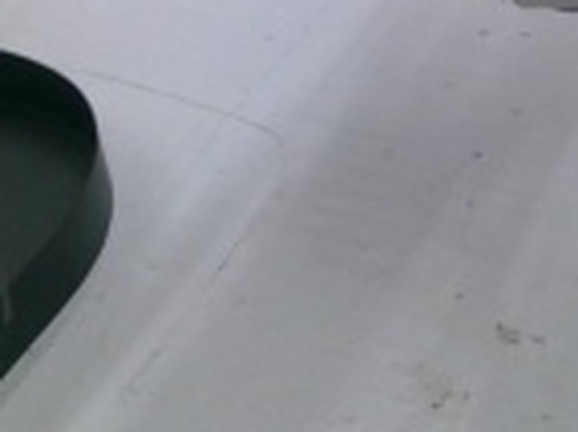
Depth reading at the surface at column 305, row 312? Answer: Around 30.1 cm.
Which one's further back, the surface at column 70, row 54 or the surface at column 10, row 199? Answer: The surface at column 70, row 54.
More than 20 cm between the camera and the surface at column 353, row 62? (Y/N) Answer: Y.
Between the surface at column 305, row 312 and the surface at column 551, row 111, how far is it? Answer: Around 14.2 cm.
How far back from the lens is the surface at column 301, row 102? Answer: Around 37.4 cm.
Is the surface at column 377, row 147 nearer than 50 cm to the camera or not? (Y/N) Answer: Y.
